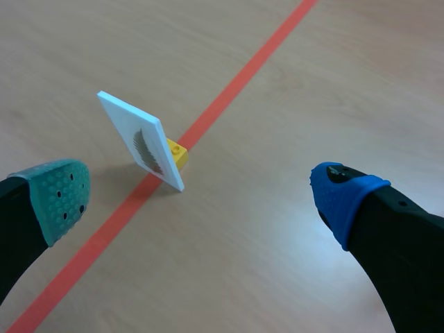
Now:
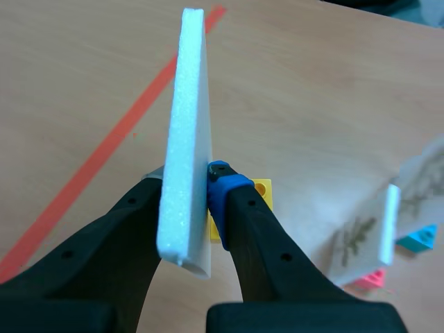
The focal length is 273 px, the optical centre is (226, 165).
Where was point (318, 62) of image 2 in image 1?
[415, 61]
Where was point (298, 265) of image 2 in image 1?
on the gripper
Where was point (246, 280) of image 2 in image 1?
on the gripper
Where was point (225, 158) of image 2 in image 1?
[310, 150]
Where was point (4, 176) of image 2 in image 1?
[115, 141]
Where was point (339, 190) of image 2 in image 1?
[424, 198]
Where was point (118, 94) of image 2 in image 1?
[212, 77]
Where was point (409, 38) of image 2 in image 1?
out of view
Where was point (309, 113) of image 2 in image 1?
[400, 115]
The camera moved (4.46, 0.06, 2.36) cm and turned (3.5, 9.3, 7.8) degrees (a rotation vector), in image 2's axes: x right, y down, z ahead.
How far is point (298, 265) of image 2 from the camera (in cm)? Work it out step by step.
Match in image 1: it moves with the camera, so can't triangulate
Estimated depth ≈ 6.2 cm
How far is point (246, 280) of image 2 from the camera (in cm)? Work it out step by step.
Match in image 1: it moves with the camera, so can't triangulate
Estimated depth ≈ 8.2 cm
